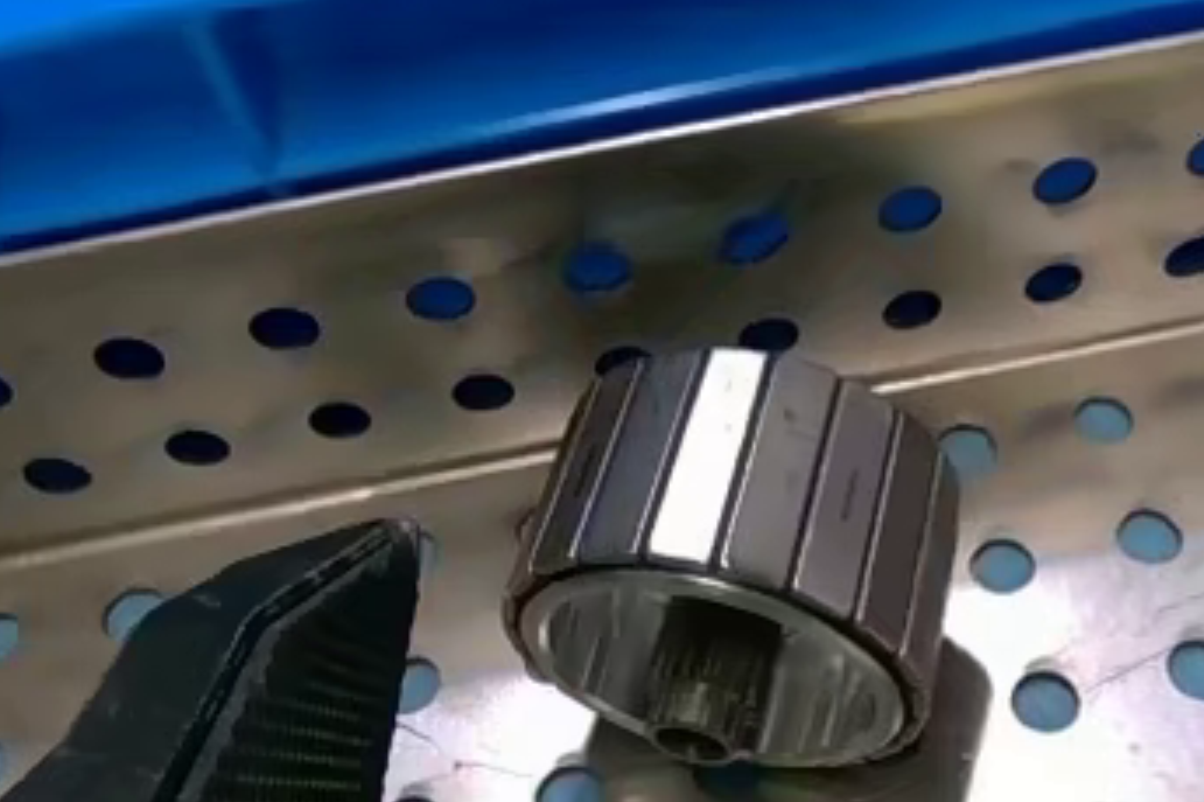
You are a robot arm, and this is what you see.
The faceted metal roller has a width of three centimetres.
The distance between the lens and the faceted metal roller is ten centimetres.
